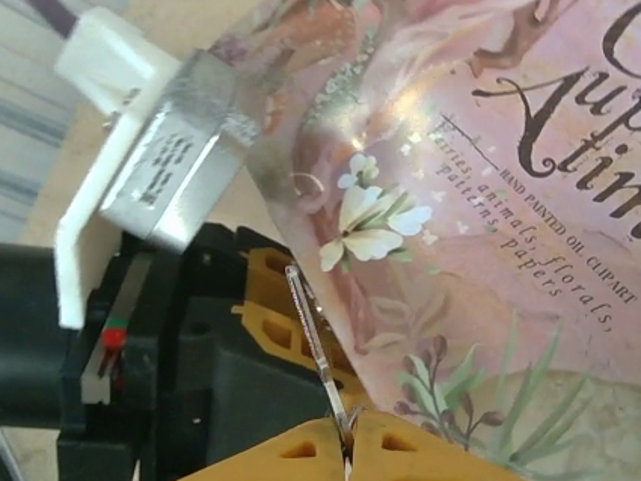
The distance between the camera and the spot at (337, 468) comes out to 8 cm.
distance from the spot at (157, 41) to the spot at (475, 36) is roughly 45 cm
From the viewpoint of this photo, the spot at (136, 130) is 15 cm away.
The estimated depth of the spot at (83, 260) from the camera is 16 cm.
